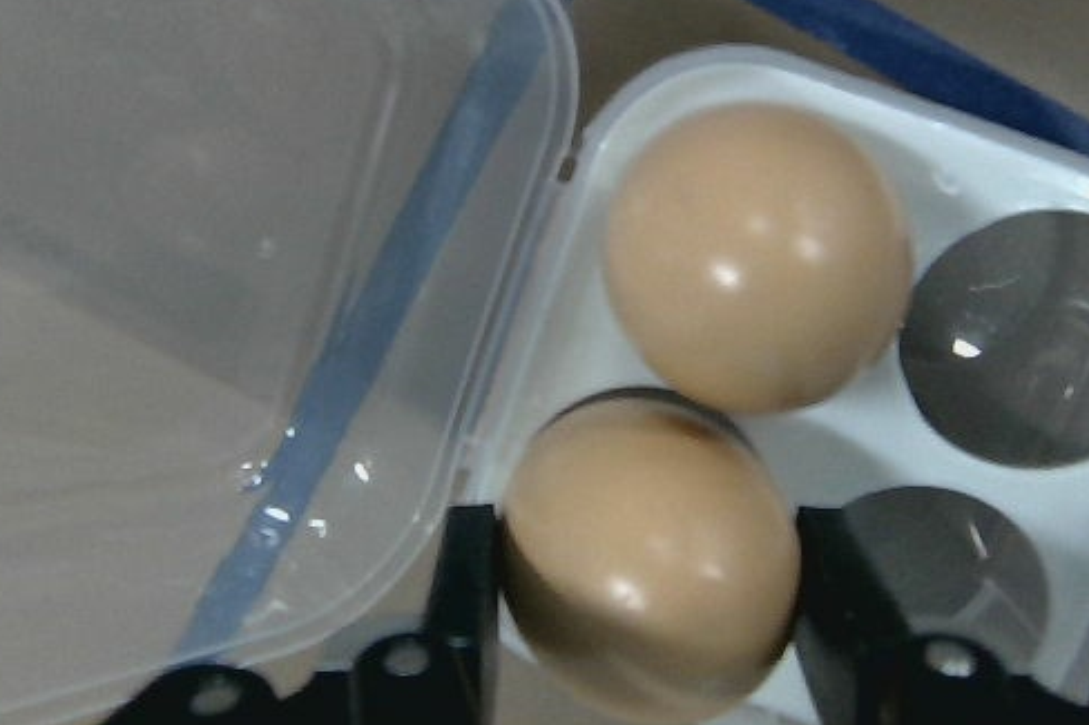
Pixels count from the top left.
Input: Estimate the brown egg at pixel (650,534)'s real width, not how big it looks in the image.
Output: 4.0 cm
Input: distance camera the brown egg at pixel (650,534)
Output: 13.4 cm
